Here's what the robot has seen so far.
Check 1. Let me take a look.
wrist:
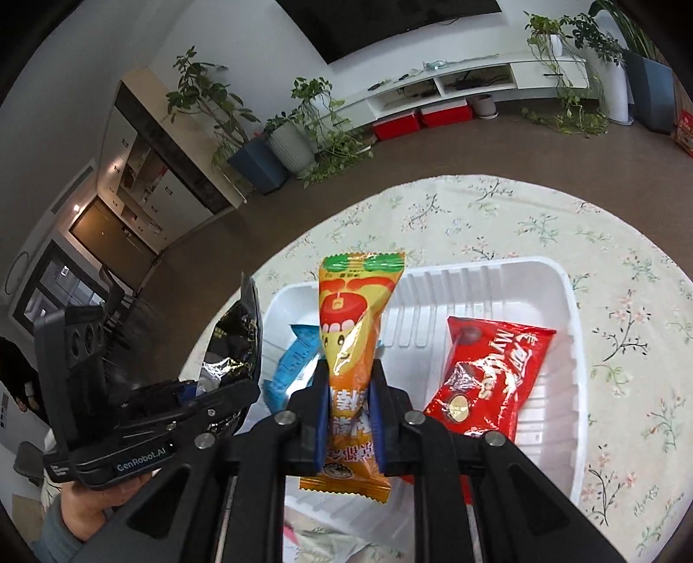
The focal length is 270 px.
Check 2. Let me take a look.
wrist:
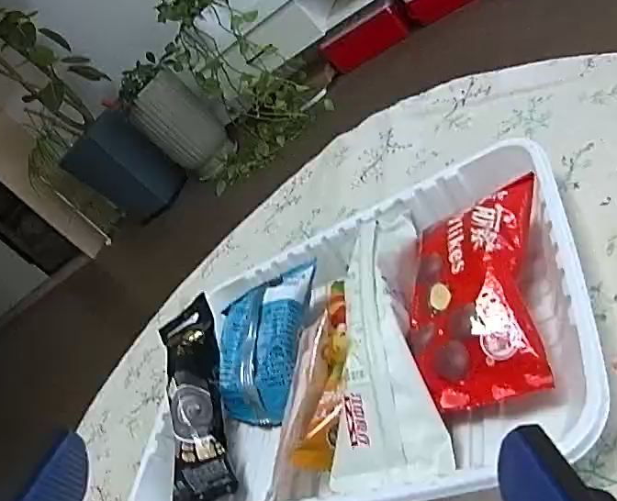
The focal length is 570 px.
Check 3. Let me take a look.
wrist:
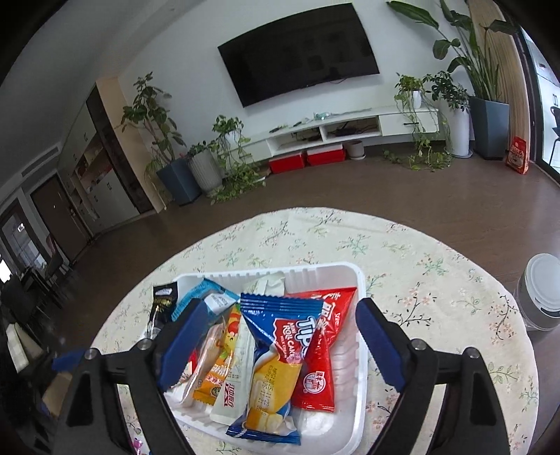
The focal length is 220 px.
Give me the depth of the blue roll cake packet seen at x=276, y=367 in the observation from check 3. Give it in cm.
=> 12.3
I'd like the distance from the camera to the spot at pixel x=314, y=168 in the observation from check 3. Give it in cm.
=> 185.8
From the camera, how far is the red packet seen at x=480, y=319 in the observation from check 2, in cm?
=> 22.3
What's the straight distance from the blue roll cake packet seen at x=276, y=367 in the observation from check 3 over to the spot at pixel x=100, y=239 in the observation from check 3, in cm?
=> 490.7
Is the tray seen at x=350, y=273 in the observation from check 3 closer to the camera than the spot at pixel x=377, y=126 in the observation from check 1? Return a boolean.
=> True
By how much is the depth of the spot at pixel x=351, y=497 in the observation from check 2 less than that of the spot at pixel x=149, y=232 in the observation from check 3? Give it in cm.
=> 198.7
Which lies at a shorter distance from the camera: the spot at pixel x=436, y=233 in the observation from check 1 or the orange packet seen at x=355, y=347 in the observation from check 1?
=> orange packet seen at x=355, y=347 in the observation from check 1
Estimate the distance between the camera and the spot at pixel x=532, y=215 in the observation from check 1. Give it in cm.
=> 19.8
